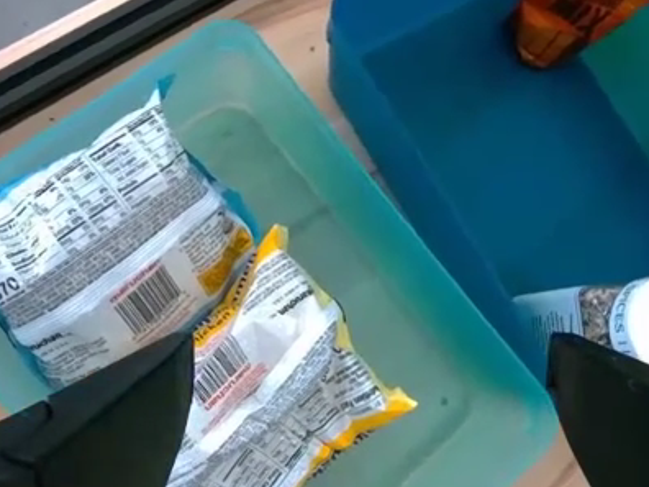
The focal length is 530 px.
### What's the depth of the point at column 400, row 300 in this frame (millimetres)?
310 millimetres.

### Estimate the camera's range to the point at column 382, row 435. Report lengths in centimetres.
Roughly 29.5 centimetres.

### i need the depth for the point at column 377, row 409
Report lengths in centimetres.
Around 24.8 centimetres.

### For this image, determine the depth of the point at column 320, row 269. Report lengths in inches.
Looks like 12.0 inches.

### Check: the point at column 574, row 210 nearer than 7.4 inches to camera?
no

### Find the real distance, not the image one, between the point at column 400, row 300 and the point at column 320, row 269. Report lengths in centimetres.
approx 5.1 centimetres

